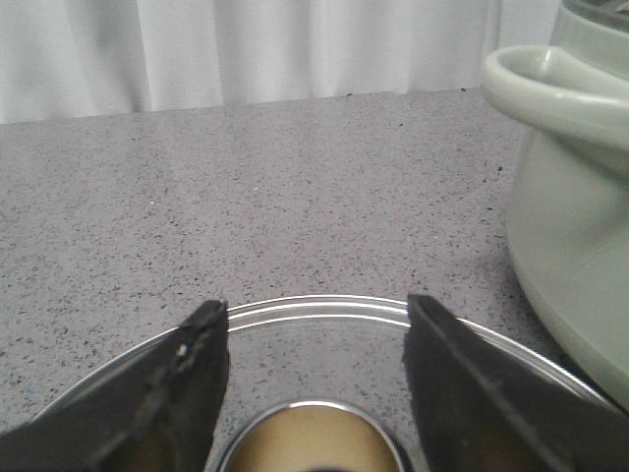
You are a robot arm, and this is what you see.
Q1. How far left or right should I steer the arm to line up with the pot near (571, 166)? A rough figure will do.
A1. Right by 0.09 m

Q2. Forward distance along the gripper's axis, fingertips to the pot near (571, 166)? A rough figure will do.
A2. 0.06 m

